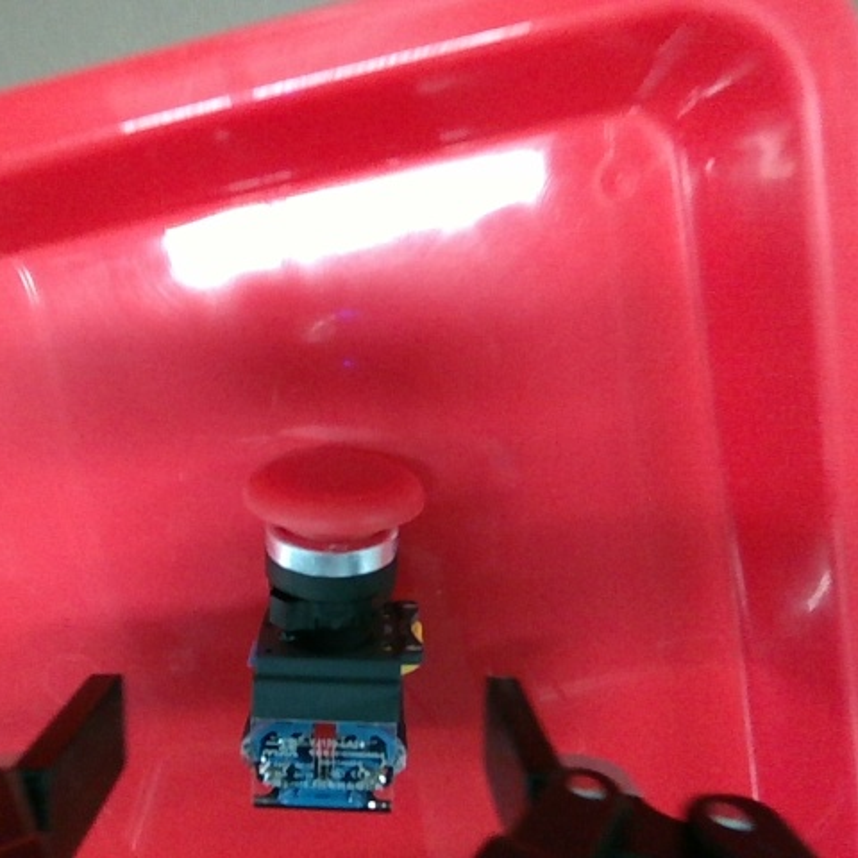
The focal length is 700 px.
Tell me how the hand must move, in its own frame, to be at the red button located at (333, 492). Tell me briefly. 0.7 centimetres right, 5.1 centimetres up and 0.9 centimetres back in the gripper frame.
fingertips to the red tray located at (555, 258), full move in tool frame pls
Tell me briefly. Travel 5.7 centimetres right, 10.3 centimetres up and 0.0 centimetres back.
